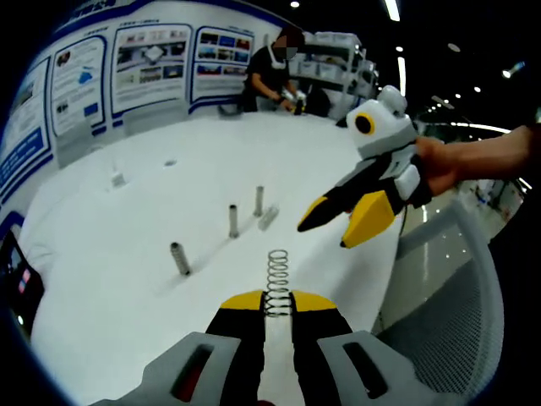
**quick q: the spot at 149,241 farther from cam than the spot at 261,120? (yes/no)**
No

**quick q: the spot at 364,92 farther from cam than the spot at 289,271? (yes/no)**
Yes

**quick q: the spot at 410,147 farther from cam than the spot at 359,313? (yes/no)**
No

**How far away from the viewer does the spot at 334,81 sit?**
175.1 centimeters

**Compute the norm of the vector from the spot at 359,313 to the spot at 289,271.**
11.9 centimeters

